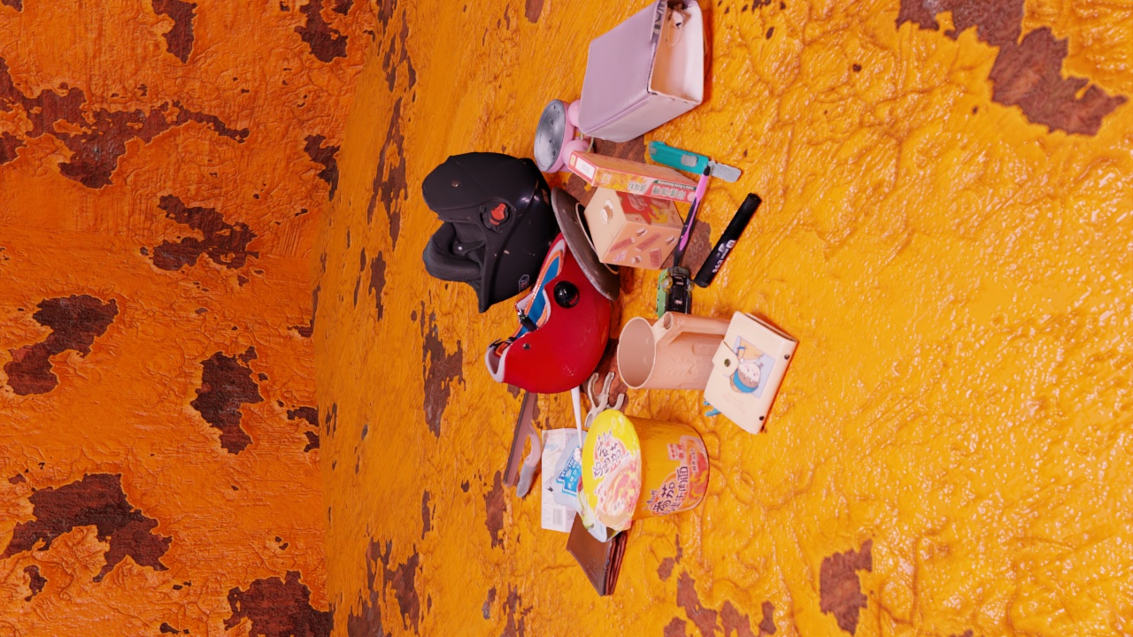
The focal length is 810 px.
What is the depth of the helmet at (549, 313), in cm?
118.9
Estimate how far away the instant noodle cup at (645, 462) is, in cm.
98.7
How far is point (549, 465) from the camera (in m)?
1.264
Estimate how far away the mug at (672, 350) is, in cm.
94.8
